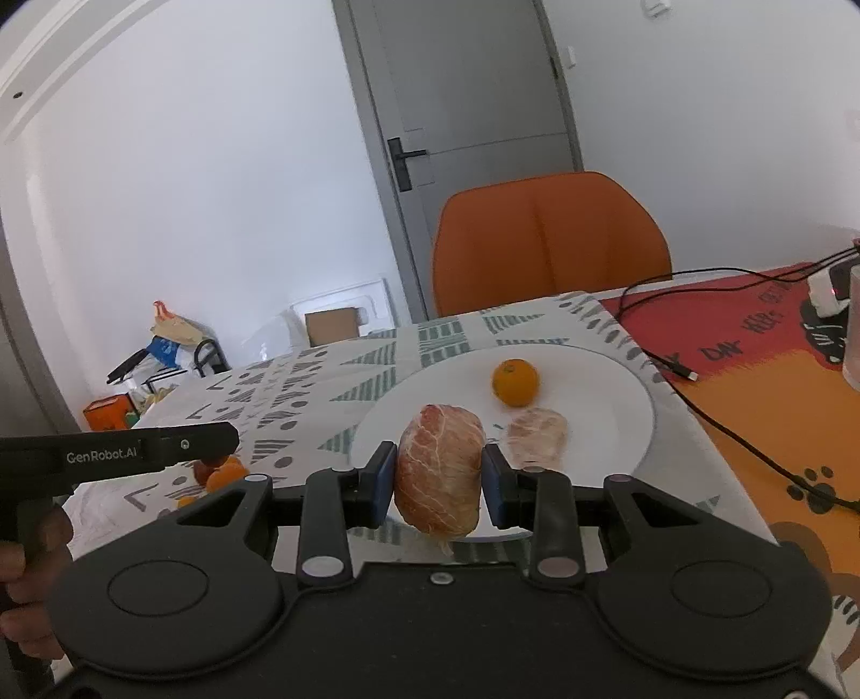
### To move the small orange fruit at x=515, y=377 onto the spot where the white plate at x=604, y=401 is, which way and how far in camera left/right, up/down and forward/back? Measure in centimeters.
Right: 6.0 centimetres, down: 1.6 centimetres, back: 3.7 centimetres.

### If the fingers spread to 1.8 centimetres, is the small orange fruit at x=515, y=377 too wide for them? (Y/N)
Y.

